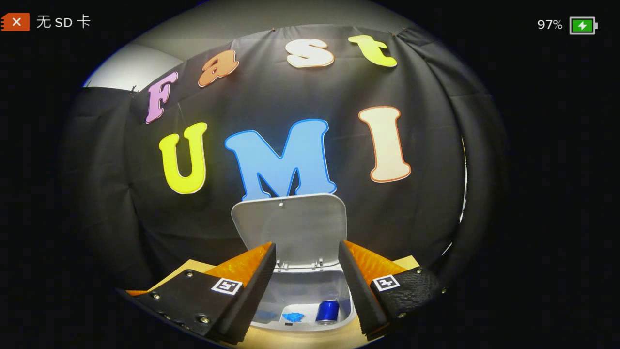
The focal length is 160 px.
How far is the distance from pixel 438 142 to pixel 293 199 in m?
0.609

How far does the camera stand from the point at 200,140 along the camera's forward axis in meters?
0.455

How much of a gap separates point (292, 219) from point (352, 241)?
1.356 feet

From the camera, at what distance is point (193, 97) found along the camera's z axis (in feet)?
1.374

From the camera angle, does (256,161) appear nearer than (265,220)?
No

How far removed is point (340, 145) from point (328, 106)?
0.509ft

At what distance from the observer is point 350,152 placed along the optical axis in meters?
0.487

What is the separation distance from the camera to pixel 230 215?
52.2 cm

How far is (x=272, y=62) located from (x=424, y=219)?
3.050 feet

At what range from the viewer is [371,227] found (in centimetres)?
52.4

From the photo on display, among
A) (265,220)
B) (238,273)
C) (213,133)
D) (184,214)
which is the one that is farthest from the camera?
(184,214)

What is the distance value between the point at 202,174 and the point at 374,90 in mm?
719

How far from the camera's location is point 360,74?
427 mm

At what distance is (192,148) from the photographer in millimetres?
456

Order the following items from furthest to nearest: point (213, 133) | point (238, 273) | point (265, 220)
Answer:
point (213, 133)
point (265, 220)
point (238, 273)

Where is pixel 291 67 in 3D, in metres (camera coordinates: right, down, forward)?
(-0.061, -0.460, 0.424)

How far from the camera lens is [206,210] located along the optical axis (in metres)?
0.514

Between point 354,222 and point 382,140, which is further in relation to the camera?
point 354,222

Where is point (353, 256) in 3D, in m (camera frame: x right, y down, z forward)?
(0.038, 0.074, 0.112)

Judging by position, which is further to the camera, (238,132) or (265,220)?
(238,132)

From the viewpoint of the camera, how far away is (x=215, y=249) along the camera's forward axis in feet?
1.800

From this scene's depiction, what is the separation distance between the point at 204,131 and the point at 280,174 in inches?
13.62

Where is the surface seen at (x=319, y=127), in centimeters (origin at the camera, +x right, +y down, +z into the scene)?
(3.5, -18.3, 46.9)
